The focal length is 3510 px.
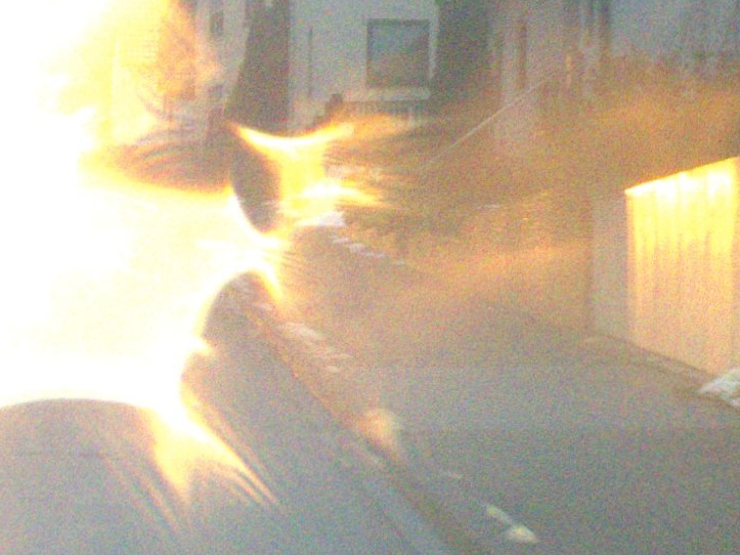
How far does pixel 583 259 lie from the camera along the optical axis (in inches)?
1076

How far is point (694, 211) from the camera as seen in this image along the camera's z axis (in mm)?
23684

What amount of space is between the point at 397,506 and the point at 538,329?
1240 cm

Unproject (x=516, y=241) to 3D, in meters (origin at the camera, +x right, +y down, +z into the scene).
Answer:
(1.35, -0.33, 32.51)

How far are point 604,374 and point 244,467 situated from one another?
19.1ft

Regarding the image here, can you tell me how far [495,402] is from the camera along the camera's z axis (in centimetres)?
1976

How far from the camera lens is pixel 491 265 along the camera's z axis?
34.2 meters

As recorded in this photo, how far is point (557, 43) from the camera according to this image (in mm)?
44764

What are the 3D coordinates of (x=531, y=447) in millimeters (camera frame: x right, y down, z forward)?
(774, 815, 16933)

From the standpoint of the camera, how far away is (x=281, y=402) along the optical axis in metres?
21.0

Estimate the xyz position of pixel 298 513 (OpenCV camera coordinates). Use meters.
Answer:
(-0.29, 0.96, 14.40)

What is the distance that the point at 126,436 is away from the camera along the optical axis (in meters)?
18.2

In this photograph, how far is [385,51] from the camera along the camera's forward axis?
225ft

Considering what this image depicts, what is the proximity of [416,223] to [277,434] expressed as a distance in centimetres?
2590

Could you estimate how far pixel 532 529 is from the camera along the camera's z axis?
518 inches

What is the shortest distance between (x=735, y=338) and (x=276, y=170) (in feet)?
157
